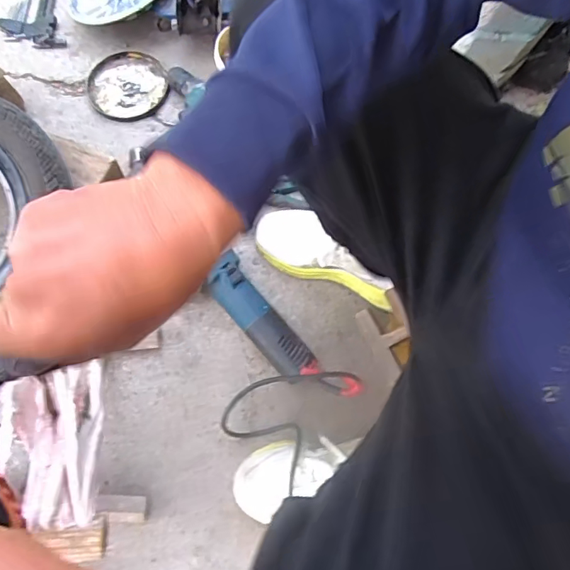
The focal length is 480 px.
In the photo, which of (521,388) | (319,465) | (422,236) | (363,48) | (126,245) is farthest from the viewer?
(319,465)

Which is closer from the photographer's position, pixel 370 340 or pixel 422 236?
pixel 422 236

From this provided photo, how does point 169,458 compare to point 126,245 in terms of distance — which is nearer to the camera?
point 126,245

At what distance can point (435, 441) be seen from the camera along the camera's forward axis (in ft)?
1.304

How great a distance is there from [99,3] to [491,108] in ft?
2.523

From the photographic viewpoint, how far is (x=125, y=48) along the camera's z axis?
865 millimetres

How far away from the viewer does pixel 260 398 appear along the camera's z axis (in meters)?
0.724

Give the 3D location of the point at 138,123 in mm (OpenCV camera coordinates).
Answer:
(-259, -286, 814)

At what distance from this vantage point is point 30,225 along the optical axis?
0.223m

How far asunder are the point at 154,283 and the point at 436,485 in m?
0.271

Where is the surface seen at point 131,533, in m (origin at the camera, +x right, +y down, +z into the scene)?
(-0.207, 0.327, 0.653)

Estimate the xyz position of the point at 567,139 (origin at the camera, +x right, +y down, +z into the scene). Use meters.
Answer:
(0.151, -0.080, 0.275)

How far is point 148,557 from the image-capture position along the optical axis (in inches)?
25.56

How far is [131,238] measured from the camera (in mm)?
221

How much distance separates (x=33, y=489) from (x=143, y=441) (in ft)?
0.946

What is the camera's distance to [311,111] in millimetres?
236

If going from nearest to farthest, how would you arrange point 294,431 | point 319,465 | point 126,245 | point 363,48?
point 126,245
point 363,48
point 319,465
point 294,431

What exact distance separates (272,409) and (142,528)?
23.2 cm

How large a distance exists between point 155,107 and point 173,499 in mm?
630

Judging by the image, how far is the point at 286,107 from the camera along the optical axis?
0.768 feet

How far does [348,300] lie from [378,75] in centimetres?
50.7

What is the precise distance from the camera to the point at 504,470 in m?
0.379

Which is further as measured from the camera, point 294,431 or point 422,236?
point 294,431
